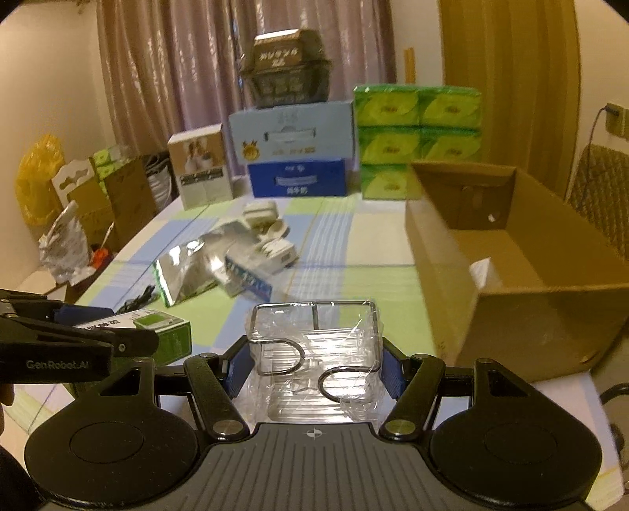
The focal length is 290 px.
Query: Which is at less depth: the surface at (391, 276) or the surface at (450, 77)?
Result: The surface at (391, 276).
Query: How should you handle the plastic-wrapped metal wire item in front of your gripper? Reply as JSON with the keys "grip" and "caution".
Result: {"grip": "Close gently on the firm metal wire frame rather than the loose wrapping", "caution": "The plastic film may slip or tear, so lift slowly"}
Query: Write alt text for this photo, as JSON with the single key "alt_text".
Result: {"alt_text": "A black gripper reaches over a cluttered table with a checked cloth, boxes and stacked packages, in front of a curtain."}
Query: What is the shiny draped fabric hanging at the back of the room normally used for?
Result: It is a curtain, normally used to block light and give privacy.
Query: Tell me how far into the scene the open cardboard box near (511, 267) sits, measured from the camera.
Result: I'd say 38.2cm.
